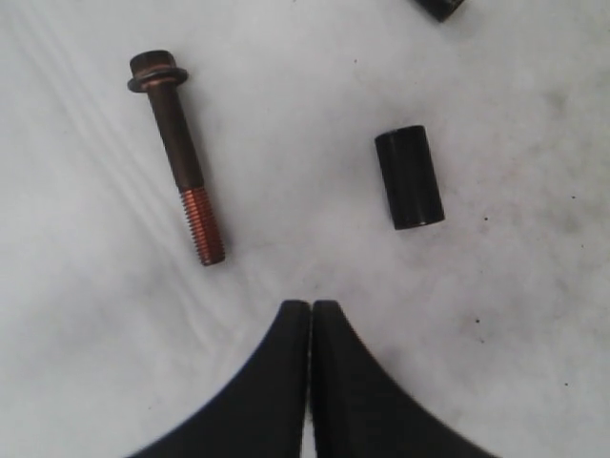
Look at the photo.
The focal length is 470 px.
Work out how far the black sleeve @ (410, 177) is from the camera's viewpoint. 16.1 cm
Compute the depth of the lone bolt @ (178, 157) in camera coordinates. 16.1 cm
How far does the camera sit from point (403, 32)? 17.6 cm
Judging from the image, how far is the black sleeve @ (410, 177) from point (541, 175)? 5.5 cm
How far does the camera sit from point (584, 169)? 17.7 cm
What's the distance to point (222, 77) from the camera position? 17.3 cm
